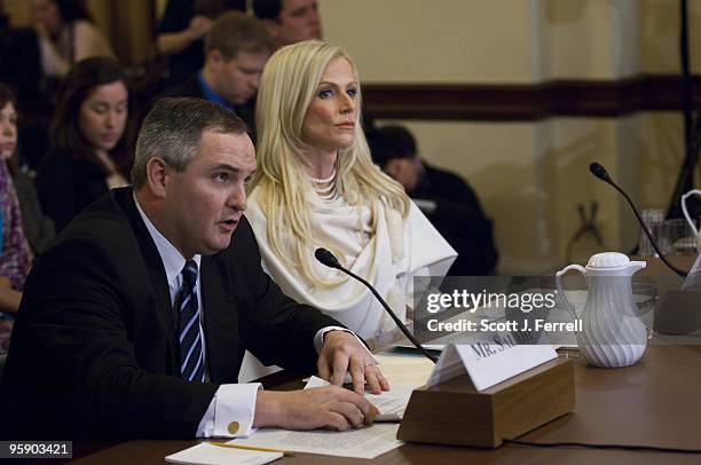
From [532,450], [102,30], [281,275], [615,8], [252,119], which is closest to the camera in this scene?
[532,450]

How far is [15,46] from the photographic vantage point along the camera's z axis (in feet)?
45.6

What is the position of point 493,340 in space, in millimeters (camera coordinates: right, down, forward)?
(236, 179, 4477)

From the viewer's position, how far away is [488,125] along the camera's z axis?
13.7 meters

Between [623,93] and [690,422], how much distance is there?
927 centimetres

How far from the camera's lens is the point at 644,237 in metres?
7.55

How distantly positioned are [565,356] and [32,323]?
969 millimetres

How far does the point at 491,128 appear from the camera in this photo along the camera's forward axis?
13.7m

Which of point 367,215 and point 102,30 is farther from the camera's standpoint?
point 102,30

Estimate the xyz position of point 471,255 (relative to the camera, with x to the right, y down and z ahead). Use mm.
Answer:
(556, 108, 12422)

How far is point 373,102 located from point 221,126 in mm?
8845

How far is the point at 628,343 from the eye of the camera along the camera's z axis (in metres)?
5.05

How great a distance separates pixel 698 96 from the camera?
1340 cm

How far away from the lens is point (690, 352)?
5324mm

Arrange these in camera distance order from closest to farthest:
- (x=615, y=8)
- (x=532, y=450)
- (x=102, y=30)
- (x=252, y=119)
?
(x=532, y=450) < (x=252, y=119) < (x=615, y=8) < (x=102, y=30)

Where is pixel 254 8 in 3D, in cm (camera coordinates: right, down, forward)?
(-42, -98, 1180)

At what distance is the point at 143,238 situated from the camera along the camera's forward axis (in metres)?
5.23

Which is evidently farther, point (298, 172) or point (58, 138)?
point (58, 138)

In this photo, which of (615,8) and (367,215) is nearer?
(367,215)

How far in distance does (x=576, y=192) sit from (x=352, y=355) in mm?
8699

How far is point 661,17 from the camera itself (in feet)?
44.1

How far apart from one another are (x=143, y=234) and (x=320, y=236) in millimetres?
1926

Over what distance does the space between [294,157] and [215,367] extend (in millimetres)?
2036
